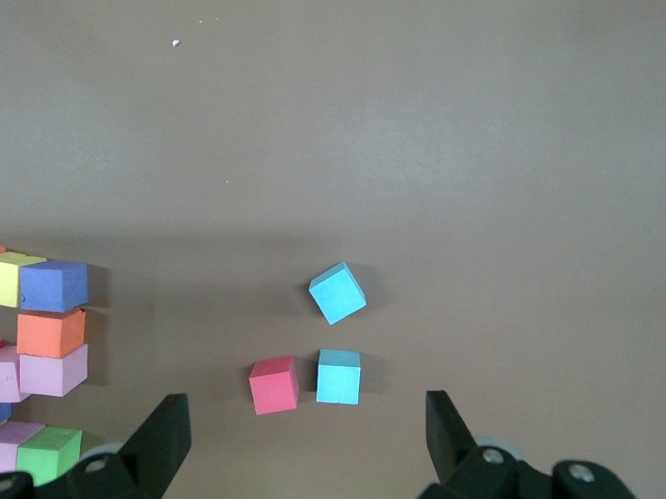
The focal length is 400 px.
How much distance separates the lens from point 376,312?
625 mm

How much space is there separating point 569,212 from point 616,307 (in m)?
0.17

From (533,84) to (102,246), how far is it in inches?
26.78

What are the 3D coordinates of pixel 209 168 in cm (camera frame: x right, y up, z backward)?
(-18.5, 12.1, -59.1)

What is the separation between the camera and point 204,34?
0.56 meters

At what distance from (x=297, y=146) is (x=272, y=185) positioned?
6.8 cm

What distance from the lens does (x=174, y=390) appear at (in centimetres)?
64.7

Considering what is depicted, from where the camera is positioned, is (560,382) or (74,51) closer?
(74,51)

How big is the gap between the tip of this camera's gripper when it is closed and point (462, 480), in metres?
0.08

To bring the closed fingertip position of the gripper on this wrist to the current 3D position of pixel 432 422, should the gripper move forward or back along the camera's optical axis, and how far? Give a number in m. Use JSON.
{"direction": "back", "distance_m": 0.022}

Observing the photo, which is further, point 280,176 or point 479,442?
point 479,442

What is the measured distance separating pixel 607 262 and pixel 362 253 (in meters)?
0.38

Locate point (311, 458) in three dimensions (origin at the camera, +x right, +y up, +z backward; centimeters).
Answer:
(-3.9, -34.6, -66.6)

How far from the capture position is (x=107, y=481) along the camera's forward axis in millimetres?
96

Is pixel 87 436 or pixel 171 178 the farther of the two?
pixel 87 436

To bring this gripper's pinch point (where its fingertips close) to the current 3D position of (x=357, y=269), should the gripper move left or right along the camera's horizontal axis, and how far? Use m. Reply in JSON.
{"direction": "right", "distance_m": 0.044}

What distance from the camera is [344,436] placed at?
658 mm

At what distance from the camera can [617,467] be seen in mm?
664

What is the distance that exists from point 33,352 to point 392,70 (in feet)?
2.16

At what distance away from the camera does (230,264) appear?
614 mm

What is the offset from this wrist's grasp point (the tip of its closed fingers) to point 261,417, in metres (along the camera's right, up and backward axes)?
(-0.109, -0.211, -0.490)

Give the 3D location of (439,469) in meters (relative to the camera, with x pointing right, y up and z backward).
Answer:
(0.034, -0.072, -0.131)

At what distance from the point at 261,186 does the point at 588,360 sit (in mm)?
580

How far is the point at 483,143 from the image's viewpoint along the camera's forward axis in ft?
1.92

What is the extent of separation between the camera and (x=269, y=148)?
1.924 ft
